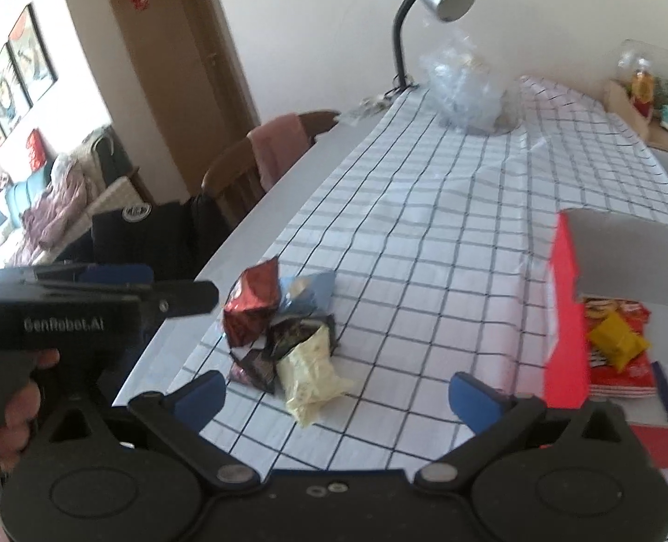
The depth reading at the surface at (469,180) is 0.51 m.
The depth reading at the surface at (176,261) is 0.77 m.
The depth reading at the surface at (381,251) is 0.46 m.
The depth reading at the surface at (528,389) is 0.27 m.
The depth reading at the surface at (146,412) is 0.07 m.
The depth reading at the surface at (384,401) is 0.30 m.
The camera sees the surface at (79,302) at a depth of 0.11 m.
